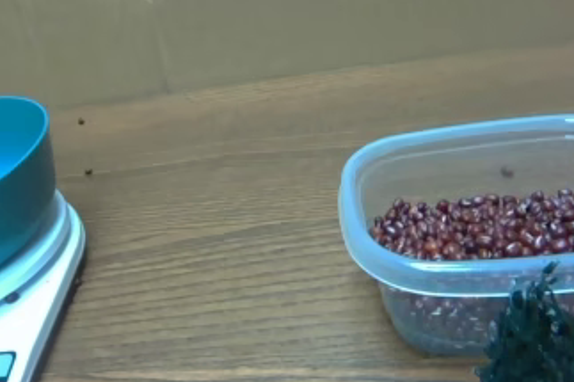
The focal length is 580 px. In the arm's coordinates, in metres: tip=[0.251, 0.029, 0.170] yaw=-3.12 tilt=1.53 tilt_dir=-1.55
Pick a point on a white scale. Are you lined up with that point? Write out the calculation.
White scale: pixel (0, 315)
Spot straight below the gripper: below the picture
Error right in the picture: about -0.165 m
Error up in the picture: about 0.181 m
Picture right, in the arm's axes = (cos(yaw), sin(yaw)) = (cos(-3.12), sin(-3.12)) = (-1.000, -0.022)
Picture up, in the arm's axes = (-sin(yaw), cos(yaw)) = (0.022, -1.000)
Move = error right * picture right + error up * picture up = -0.165 * (-1.000, -0.022) + 0.181 * (0.022, -1.000) = (0.169, -0.177) m
Goal = tip + move = (0.251, 0.029) + (0.169, -0.177) = (0.420, -0.148) m
Length of the move = sqrt(0.169^2 + (-0.177)^2) = 0.245 m
Lined up (within 0.02 m)? 0.245 >= 0.02, so no
